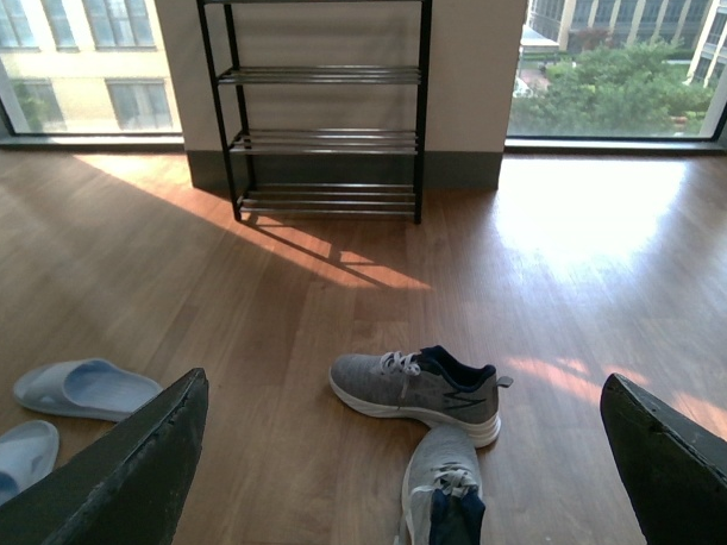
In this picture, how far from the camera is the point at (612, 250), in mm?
approx. 1089 mm
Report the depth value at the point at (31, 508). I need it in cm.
approx. 6.0 cm
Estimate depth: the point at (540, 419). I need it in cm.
approx. 68.8 cm
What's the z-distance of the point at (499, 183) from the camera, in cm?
approx. 142.7 cm
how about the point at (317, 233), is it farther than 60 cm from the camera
yes
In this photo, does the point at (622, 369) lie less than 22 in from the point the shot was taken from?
no
